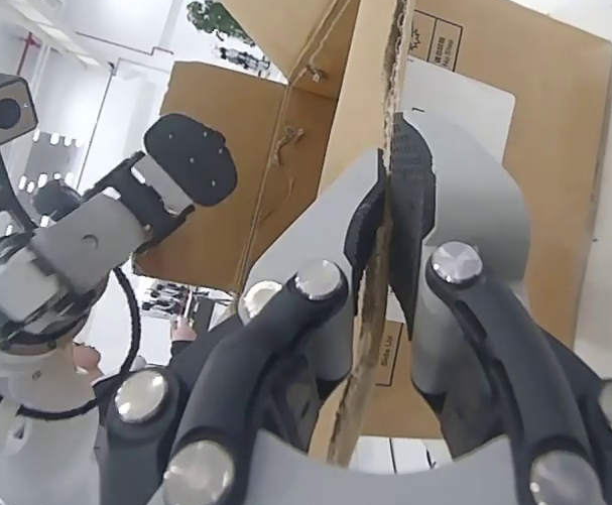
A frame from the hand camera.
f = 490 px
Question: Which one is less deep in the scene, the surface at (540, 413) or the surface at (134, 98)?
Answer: surface at (540, 413)

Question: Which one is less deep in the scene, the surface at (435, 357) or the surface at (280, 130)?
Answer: surface at (435, 357)

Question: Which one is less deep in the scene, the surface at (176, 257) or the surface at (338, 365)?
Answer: surface at (338, 365)

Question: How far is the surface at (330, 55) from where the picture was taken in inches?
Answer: 15.3

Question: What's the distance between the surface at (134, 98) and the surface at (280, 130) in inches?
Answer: 330.9

